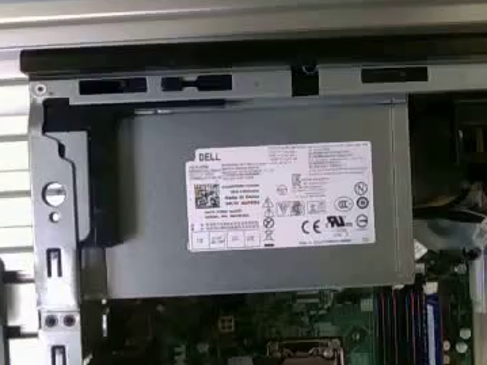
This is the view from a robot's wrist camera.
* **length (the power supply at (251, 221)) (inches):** 4.7
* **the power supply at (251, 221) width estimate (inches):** 3.0
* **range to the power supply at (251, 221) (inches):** 8.8
